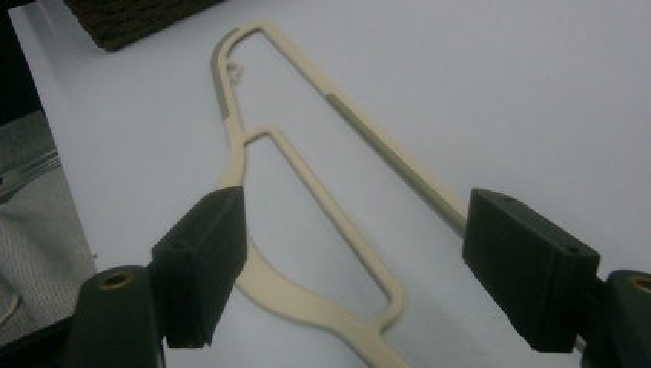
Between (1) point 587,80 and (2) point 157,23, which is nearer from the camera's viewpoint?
(1) point 587,80

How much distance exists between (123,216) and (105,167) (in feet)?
0.167

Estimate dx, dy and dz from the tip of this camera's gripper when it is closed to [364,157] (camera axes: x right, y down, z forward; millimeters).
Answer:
(17, -24, 105)

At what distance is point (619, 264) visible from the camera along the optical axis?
0.162 meters

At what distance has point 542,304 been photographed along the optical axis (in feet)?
0.229

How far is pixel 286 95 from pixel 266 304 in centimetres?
15.9

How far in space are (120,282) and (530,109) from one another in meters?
0.252

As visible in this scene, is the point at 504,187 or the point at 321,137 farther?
the point at 321,137

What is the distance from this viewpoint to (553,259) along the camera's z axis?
0.222 ft

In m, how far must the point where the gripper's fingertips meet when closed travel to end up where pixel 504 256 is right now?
0.048

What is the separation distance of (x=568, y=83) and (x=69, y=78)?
1.370 ft

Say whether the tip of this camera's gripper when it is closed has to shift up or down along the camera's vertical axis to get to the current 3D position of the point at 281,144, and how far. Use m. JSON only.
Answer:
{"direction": "up", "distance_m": 0.034}

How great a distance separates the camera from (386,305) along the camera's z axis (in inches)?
6.46

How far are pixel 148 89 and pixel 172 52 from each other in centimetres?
5.2

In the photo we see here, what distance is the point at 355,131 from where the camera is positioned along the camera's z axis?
0.232 m

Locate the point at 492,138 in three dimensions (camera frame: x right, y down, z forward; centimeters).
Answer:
(10.8, -2.9, 21.5)

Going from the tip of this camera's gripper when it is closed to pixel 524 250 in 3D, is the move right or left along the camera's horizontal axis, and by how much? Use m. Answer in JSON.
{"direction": "right", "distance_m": 0.037}

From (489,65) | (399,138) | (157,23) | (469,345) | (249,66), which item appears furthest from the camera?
(157,23)

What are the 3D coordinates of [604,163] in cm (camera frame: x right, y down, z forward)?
(16.5, -1.2, 19.6)

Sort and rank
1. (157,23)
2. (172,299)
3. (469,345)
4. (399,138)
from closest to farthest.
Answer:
(172,299)
(469,345)
(399,138)
(157,23)

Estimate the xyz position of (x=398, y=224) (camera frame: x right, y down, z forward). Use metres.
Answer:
(0.041, 0.023, 0.188)

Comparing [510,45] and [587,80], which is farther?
[510,45]

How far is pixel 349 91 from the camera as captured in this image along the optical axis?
0.256 m

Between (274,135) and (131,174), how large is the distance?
10.3 cm

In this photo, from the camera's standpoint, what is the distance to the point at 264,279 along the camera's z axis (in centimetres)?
17.5

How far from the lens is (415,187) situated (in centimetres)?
20.0

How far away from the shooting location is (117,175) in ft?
0.763
